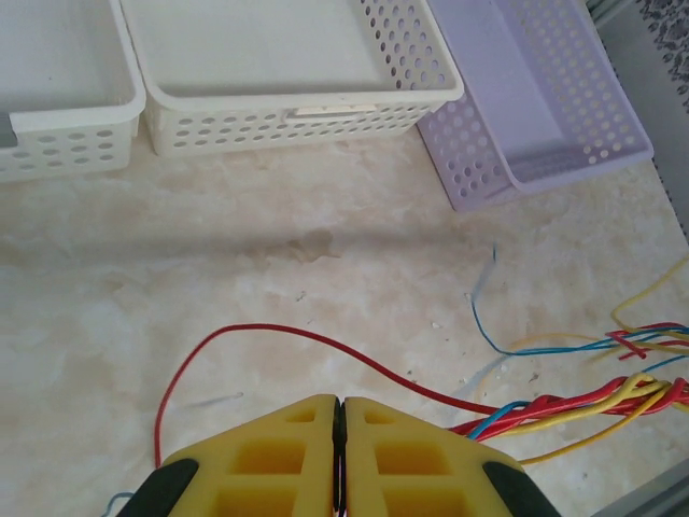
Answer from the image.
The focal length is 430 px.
the point at column 164, row 334 z-depth: 28 centimeters
the point at column 306, row 149 z-depth: 37 centimeters
the point at column 497, row 224 z-depth: 45 centimeters
the point at column 396, row 32 z-depth: 40 centimeters
the point at column 158, row 177 z-depth: 31 centimeters
the point at column 475, row 152 z-depth: 38 centimeters
measured depth of the point at column 440, row 184: 43 centimeters
